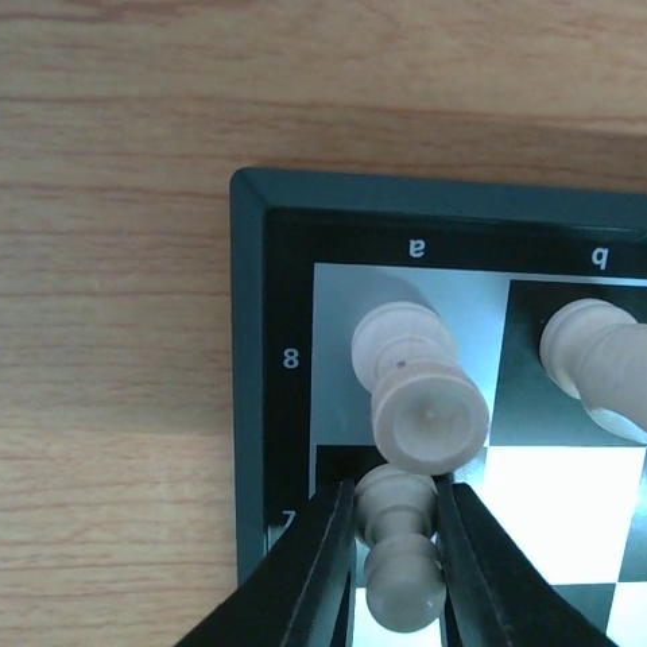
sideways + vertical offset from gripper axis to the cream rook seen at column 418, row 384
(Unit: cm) Roughly 0.2 cm to the right and 4.0 cm up.
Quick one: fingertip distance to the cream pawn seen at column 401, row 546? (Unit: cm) That's about 1.3 cm.
